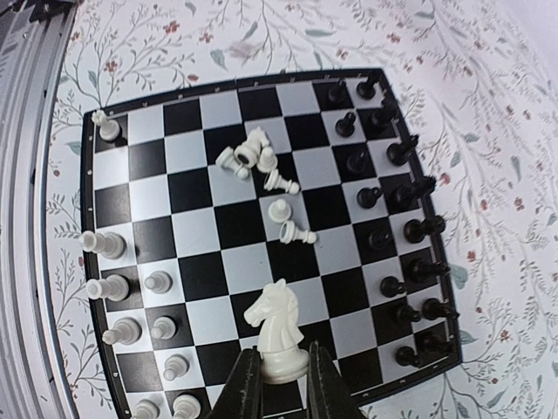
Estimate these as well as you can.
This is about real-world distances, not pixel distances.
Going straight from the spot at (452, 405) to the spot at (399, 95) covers 30 centimetres.
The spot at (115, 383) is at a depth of 17 centimetres.
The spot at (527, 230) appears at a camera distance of 25 centimetres.
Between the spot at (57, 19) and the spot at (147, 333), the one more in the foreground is the spot at (147, 333).
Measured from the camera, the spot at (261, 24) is 27 centimetres away.
